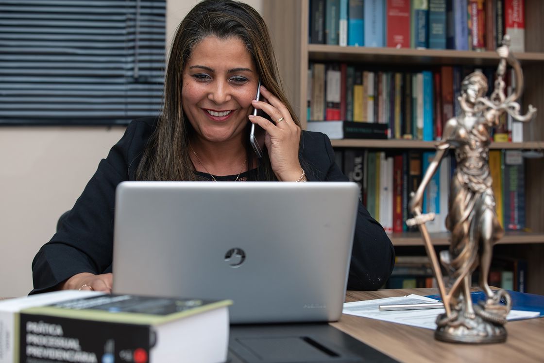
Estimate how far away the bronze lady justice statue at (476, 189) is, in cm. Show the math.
Endpoints: (505, 36), (463, 343)
Real span ≈ 39.8 cm
Apparent span = √((505 − 463)² + (343 − 36)²) = 310 px
Focal length ≈ 610 px
Depth = focal length × real span / apparent span = 610 × 39.8 / 310 = 78.3 cm
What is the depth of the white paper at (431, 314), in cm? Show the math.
Endpoints: (343, 306), (538, 315)
Real span ≈ 32.3 cm
Apparent span = √((538 − 343)² + (315 − 306)²) = 195 px
Depth = focal length × real span / apparent span = 610 × 32.3 / 195 = 101.0 cm
